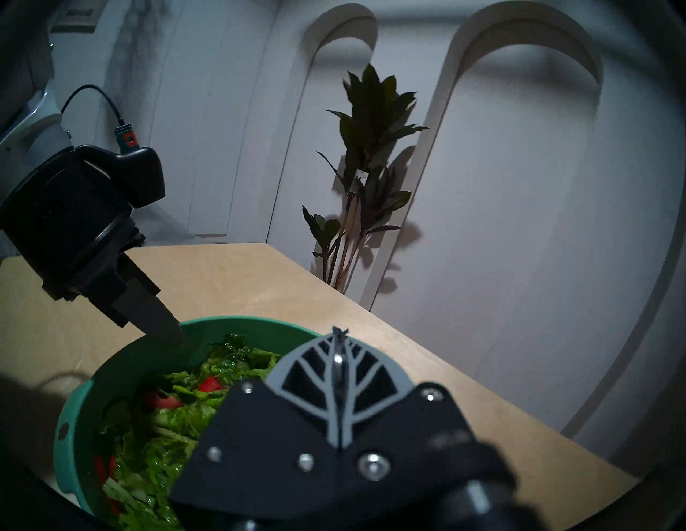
How far into the scene is pixel (522, 258), counting from the camera? In feet, please. Answer: 4.1
What's the camera's distance to pixel (310, 85)? In feet, please. Answer: 6.7
Camera-wise, pixel (253, 393) or pixel (441, 284), which is closer? Answer: pixel (253, 393)
So how far is pixel (310, 85) from pixel (304, 310)? In feet, please. Answer: 7.4
